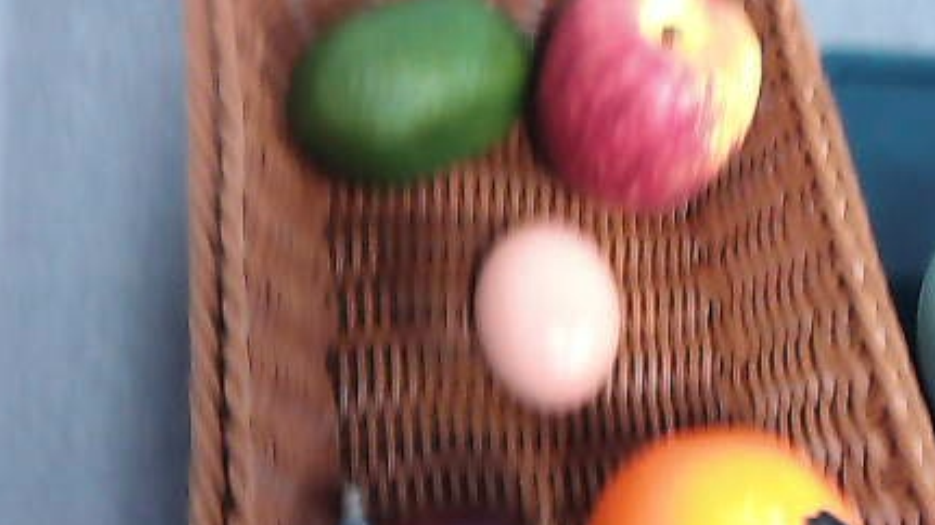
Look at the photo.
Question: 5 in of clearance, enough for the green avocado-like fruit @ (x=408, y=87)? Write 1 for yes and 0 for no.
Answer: 1

